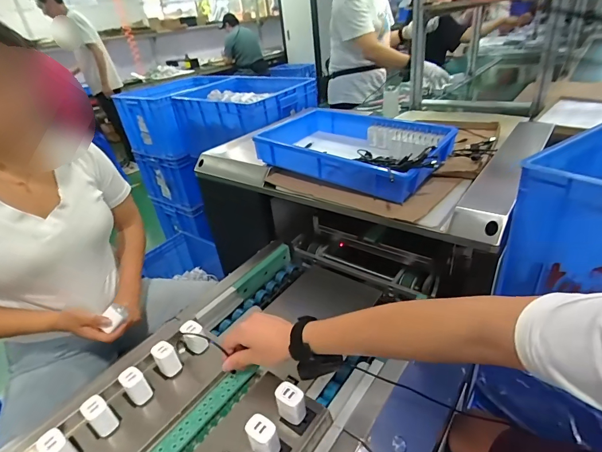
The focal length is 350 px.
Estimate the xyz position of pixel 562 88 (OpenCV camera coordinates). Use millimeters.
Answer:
(1076, -568, 1451)

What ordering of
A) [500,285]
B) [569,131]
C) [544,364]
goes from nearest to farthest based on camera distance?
1. [544,364]
2. [500,285]
3. [569,131]

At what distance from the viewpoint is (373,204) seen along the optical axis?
768 millimetres

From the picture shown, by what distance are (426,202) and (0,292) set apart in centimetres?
87.4

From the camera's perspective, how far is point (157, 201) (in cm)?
194.9

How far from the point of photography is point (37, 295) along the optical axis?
2.403ft

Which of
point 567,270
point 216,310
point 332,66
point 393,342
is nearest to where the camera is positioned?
point 393,342

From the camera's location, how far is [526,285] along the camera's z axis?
61.6 cm

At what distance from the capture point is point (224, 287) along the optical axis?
0.844 metres

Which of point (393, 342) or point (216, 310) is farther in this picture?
point (216, 310)

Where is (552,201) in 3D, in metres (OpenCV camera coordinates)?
(0.391, -0.038, 0.547)

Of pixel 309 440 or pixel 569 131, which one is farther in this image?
pixel 569 131

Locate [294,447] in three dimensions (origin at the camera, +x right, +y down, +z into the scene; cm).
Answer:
(-0.9, 31.2, 49.8)

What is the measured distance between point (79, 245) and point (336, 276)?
59.4 centimetres

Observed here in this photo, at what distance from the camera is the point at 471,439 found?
0.613 m

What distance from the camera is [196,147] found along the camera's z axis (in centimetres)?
166.5

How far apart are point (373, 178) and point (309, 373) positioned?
0.397 meters

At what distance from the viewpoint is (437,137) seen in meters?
0.813

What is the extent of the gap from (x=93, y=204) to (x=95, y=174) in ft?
0.269

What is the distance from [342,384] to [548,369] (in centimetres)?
36.1

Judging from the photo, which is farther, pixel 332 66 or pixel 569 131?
pixel 332 66

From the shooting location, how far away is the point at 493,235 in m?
0.607

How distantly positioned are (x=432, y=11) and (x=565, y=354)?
1.297 meters
